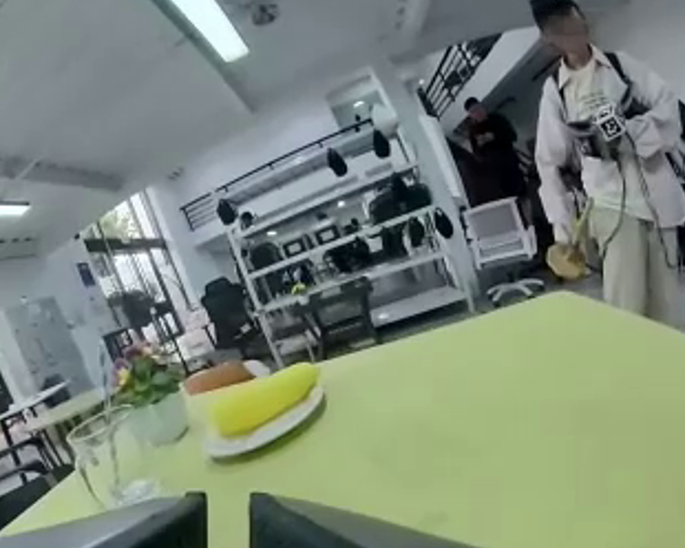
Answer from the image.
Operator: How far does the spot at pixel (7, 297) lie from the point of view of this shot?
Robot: 303.1 centimetres
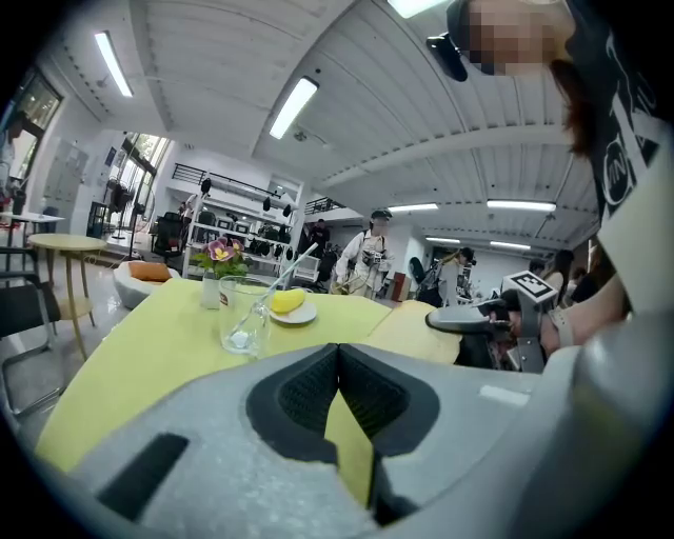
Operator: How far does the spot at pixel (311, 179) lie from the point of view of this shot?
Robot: 374.5 centimetres
